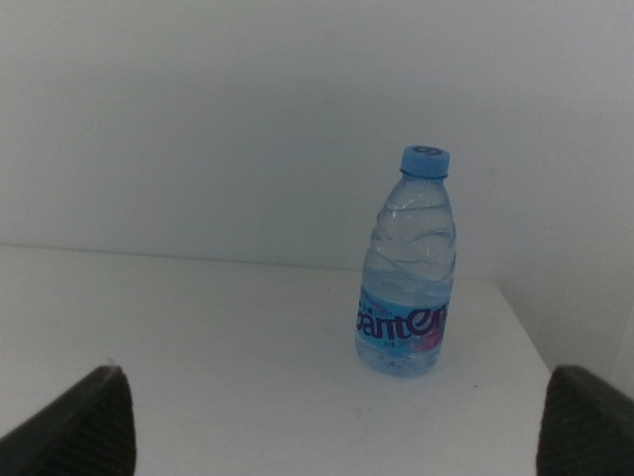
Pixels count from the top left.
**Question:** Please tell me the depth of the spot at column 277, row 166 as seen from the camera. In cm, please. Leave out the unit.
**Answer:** 61.0

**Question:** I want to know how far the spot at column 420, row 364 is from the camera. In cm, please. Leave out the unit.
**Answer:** 47.9

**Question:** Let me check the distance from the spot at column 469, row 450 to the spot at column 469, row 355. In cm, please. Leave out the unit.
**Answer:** 11.5

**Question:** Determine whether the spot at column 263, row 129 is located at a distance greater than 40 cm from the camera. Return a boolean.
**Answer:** True

